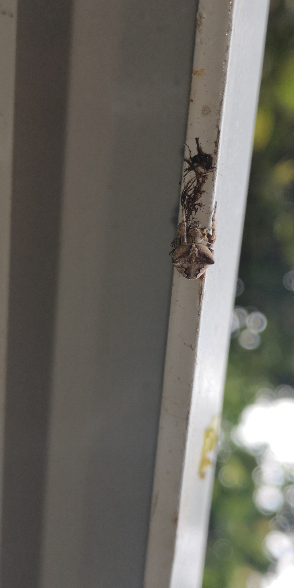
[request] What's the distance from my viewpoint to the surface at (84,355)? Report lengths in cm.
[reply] Approx. 17.9 cm
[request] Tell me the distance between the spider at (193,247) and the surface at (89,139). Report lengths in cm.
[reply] Approx. 5.0 cm
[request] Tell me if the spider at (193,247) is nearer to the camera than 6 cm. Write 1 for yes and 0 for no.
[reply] 0
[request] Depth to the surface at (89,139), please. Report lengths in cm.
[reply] Approx. 16.5 cm
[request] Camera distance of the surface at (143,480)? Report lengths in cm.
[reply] Approx. 17.5 cm
